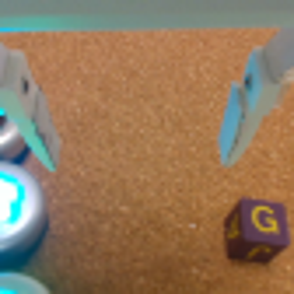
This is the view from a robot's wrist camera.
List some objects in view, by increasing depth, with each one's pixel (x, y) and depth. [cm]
- silver metal can: [22, 204]; 23.4 cm
- purple letter cube: [257, 229]; 25.7 cm
- silver metal can: [12, 141]; 26.8 cm

